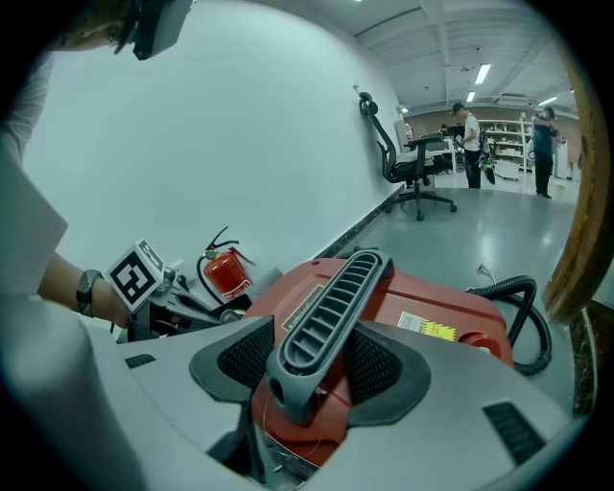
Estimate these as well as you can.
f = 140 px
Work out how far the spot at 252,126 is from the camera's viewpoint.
Roughly 0.503 m from the viewpoint.
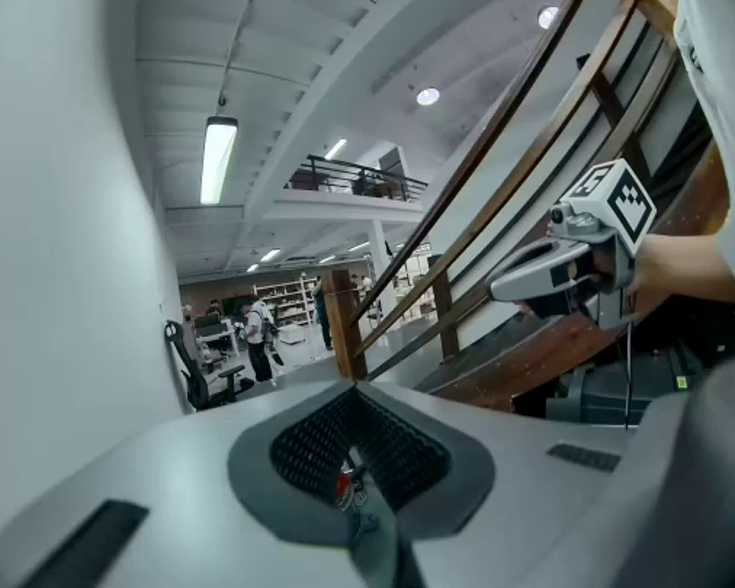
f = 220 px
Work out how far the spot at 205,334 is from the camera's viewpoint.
Roughly 4.614 m from the viewpoint.
